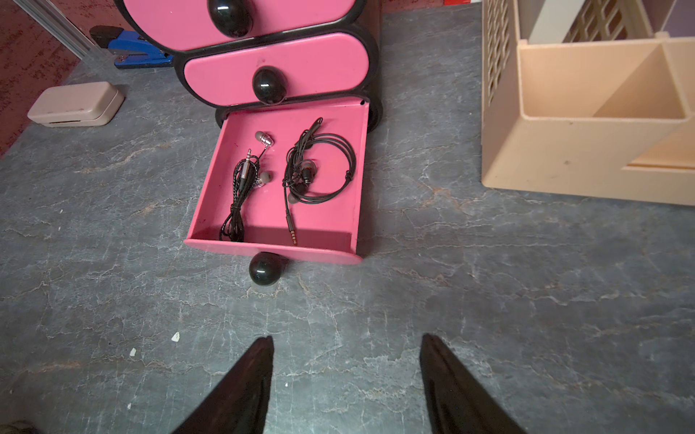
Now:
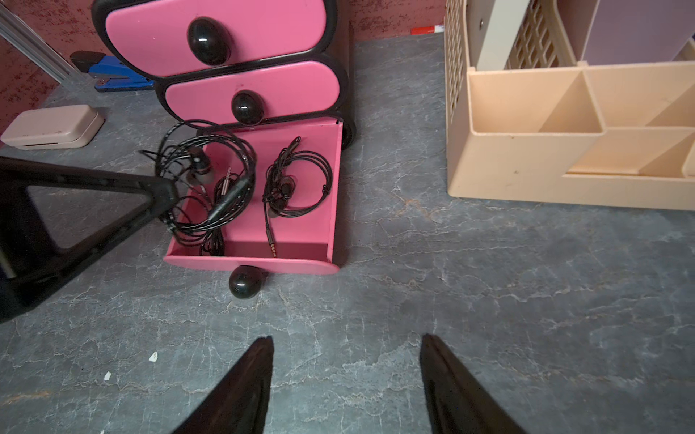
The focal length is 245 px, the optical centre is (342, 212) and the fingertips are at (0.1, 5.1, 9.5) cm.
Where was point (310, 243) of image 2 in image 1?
[332, 232]
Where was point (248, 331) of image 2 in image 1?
[267, 317]
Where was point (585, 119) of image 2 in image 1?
[660, 102]
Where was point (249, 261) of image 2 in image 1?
[268, 248]
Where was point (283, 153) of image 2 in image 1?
[305, 135]
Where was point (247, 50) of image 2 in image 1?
[271, 20]
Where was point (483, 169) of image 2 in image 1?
[528, 158]
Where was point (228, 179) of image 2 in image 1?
[248, 162]
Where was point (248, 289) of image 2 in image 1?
[268, 276]
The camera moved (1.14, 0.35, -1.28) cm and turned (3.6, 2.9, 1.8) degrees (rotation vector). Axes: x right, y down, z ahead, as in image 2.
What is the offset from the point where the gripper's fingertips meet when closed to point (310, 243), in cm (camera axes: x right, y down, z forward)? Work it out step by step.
In image 1: (332, 232)
Lens distortion: small
With the camera's turn undone = (332, 232) rotated by (-3.6, -2.9, -1.8) degrees = (320, 248)
Parallax in x = 320 - 310 = 10 px
Pixels from centre = 320 - 342 = -22 px
Depth = (focal length * move right - pixels from centre * move ahead) / parallax = (245 * 1.14 - (-22) * (-1.28)) / 10 = (279.3 - 28.16) / 10 = 251.14 / 10 = 25.1 cm
Right of the camera ~ -3.3 cm
Down from the camera ~ 3.0 cm
Offset = (right, down, depth) - fingertips = (-3.3, 3.0, 25.1) - (0.1, 5.1, 9.5) = (-3.4, -2.1, 15.6) cm
Between the fingers? no
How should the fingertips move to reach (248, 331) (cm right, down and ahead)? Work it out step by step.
In image 1: (267, 317)
Lens distortion: small
With the camera's turn undone = (267, 317) rotated by (-3.6, -2.9, -1.8) degrees = (254, 340)
Parallax in y = 340 - 331 = 9 px, too small to triangulate
Depth ~ 23.9 cm
Right of the camera ~ -9.2 cm
Down from the camera ~ 10.9 cm
Offset = (right, down, depth) - fingertips = (-9.2, 10.9, 23.9) - (0.1, 5.1, 9.5) = (-9.3, 5.8, 14.4) cm
Between the fingers? no
